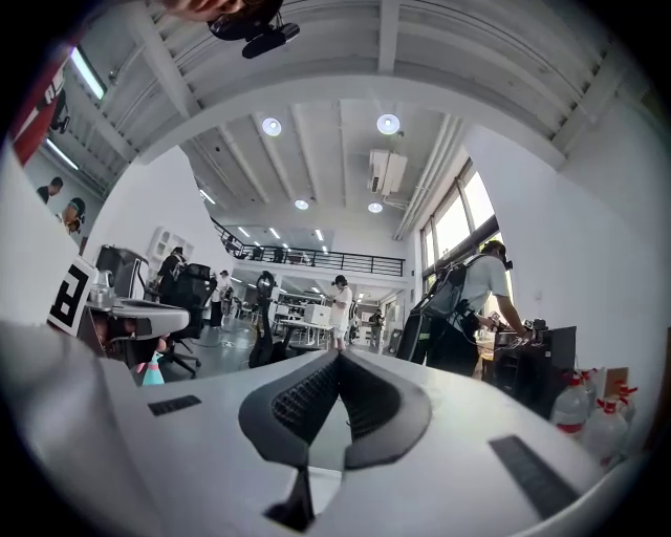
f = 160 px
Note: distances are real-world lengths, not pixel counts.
Q1. How far would I have to move to get from the spot at 252,292 to the spot at 437,138 in a straight line? Roughly is fine.
A1. 9.2 m.

Q2. Tell me how far into the scene the spot at 233,177 sits, measured from the camera. Roughly is fine.
A2. 6.0 m.

Q3. What is the depth value of the spot at 363,255? Roughly is fine.
A3. 6.9 m.

Q4. Find the distance between the spot at 252,292 and the camera. Roughly is fine.
A4. 7.4 m.

